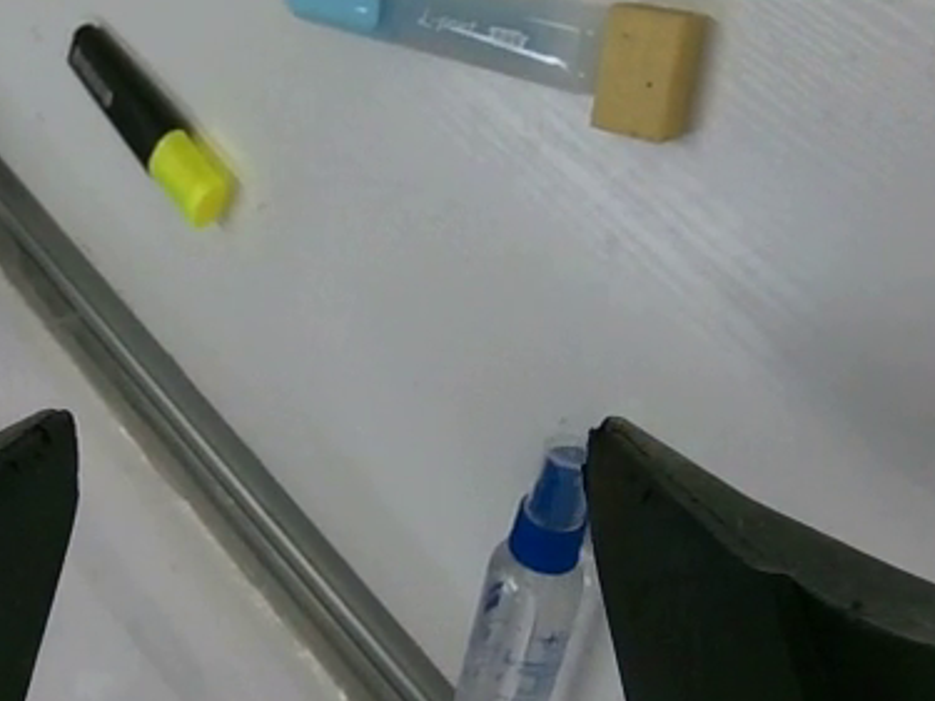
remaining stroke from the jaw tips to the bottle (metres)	0.045
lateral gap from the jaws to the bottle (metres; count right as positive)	+0.057
